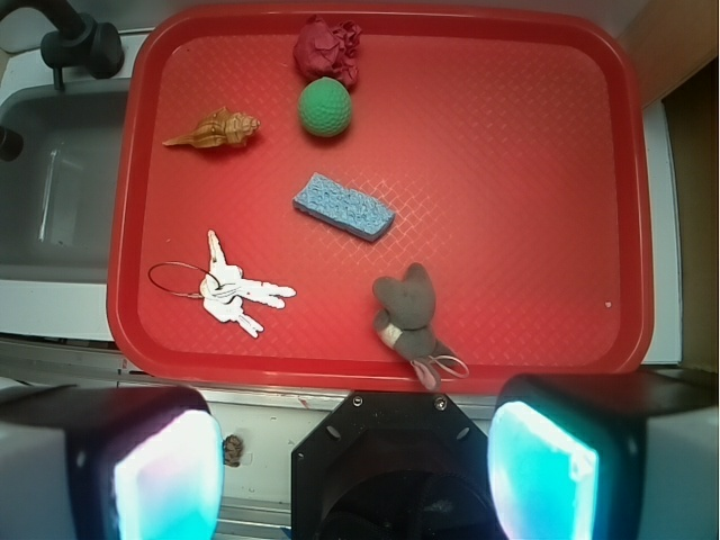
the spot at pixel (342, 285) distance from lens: 28.6 centimetres
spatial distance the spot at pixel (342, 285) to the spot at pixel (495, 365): 13.0 centimetres
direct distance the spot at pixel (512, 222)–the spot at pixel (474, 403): 14.1 centimetres
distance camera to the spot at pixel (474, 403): 27.3 centimetres
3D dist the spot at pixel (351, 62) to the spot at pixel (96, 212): 25.1 centimetres
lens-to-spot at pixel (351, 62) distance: 28.0 centimetres
